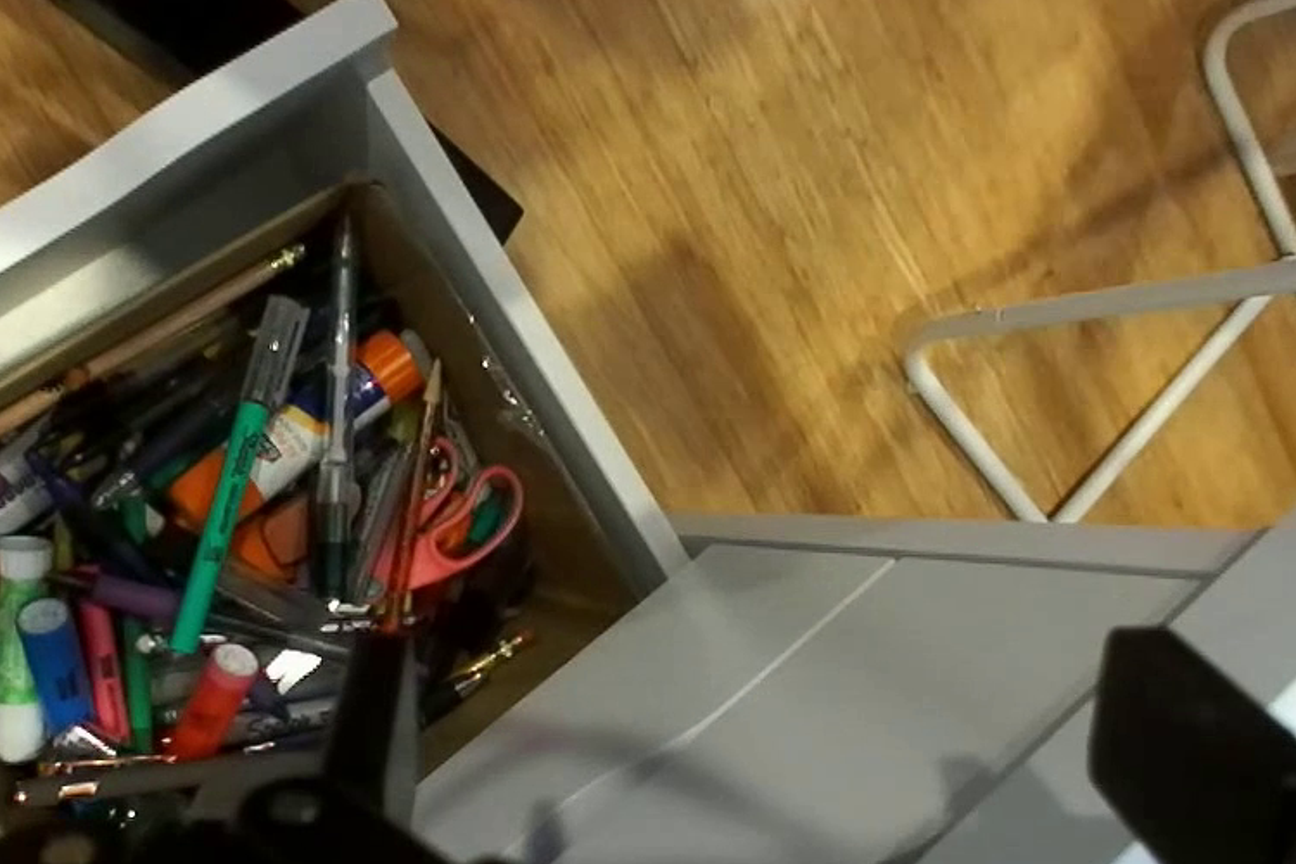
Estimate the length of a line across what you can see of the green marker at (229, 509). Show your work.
Physical span ≈ 13.3 cm
Opposite edges: (189, 652), (289, 300)
Apparent span = sqrt((289 - 189)^2 + (652 - 300)^2) = 366 px
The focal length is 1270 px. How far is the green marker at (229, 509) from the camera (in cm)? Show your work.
Depth = focal length * physical span / apparent span = 1270 * 13.3 / 366 = 46.2 cm
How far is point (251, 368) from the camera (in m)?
0.46
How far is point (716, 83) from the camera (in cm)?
101.3
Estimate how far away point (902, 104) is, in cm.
108.0
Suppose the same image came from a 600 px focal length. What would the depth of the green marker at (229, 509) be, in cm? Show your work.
Depth = focal length * physical span / apparent span = 600 * 13.3 / 366 = 21.8 cm
